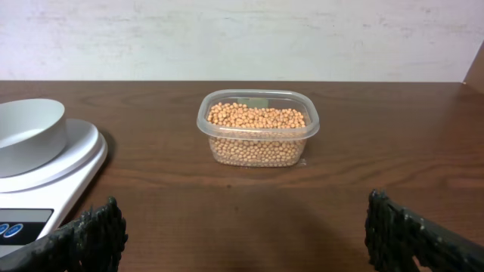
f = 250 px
To get the scale at [41, 193] more centred, should the arm rotate the camera a bit right?
Answer: No
If I tell the robot to shift its gripper leftward in the camera frame, will that help it reach the blue TARE button at [16, 229]?
Answer: Yes
Suppose a robot must pull the bowl at [32, 119], not push it, so it ends up further off-centre in the image. Which side of the bowl at [32, 119] should the gripper hold, right or left?
Answer: Left
